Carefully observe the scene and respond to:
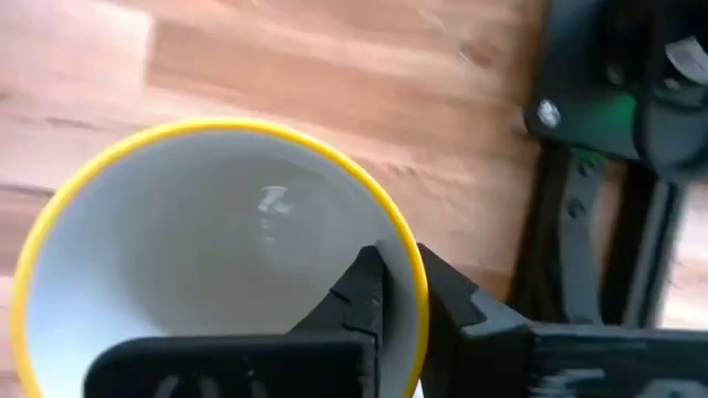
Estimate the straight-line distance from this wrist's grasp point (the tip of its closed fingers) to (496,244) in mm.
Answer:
106

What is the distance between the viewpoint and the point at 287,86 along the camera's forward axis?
175 mm

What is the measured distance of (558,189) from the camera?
174mm

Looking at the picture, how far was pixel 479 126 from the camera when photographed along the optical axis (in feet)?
0.621

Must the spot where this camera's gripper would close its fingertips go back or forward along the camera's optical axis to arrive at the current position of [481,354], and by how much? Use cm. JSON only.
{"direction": "back", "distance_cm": 5.8}

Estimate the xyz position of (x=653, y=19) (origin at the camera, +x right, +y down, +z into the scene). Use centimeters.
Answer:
(11.2, -6.9, 13.6)

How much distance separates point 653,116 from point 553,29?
59 mm

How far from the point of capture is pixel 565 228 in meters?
0.171

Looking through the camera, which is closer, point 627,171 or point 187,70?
point 187,70

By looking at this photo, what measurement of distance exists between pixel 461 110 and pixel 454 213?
0.055 metres

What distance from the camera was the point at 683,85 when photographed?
152 millimetres

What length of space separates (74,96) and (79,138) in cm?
1.9

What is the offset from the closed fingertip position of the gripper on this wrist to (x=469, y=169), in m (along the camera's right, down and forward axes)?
(0.047, -0.035, 0.081)

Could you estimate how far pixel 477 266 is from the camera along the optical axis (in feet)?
0.636

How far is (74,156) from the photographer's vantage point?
163 mm

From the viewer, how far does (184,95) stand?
16.8cm

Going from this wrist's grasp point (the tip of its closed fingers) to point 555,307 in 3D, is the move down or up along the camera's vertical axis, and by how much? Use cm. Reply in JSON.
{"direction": "down", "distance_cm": 3.4}

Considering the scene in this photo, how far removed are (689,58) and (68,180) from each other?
26.9cm

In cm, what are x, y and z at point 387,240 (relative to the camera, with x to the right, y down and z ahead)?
(0.7, 1.0, 8.9)

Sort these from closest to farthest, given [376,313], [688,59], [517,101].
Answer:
[376,313] → [688,59] → [517,101]

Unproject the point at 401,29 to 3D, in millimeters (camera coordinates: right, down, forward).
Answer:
(20, -86, 181)

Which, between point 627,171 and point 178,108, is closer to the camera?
point 178,108

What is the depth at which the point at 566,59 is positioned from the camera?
16.7 cm

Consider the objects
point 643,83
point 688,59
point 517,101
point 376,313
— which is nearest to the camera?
point 376,313

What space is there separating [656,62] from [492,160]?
7.8cm

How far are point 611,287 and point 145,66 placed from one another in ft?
0.850

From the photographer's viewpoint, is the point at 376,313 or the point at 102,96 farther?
the point at 102,96
